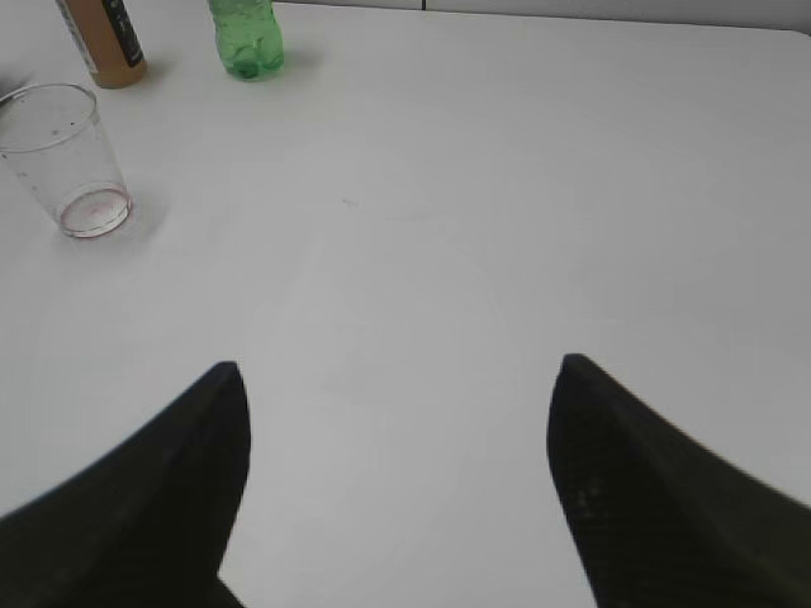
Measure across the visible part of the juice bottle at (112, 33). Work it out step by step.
Physical span ≈ 5.1 cm
Edges: (79, 49), (132, 24)
Span in the image = √((132 − 79)² + (49 − 24)²) = 59 px
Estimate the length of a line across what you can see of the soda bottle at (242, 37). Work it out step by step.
Physical span ≈ 5.7 cm
Edges: (217, 43), (280, 30)
Span in the image = √((280 − 217)² + (43 − 30)²) = 64 px
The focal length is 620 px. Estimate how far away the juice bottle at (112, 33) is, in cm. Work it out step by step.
Distance = focal length × physical span / span in the image = 620 × 5.1 / 59 = 53.6 cm
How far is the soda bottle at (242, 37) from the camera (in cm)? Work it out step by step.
Distance = focal length × physical span / span in the image = 620 × 5.7 / 64 = 55.2 cm
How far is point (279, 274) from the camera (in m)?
0.43
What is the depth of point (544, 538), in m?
0.32
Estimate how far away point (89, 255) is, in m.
0.44
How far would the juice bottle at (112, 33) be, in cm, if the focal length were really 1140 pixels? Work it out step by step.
Distance = focal length × physical span / span in the image = 1140 × 5.1 / 59 = 98.5 cm
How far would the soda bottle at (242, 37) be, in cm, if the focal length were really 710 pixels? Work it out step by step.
Distance = focal length × physical span / span in the image = 710 × 5.7 / 64 = 63.2 cm
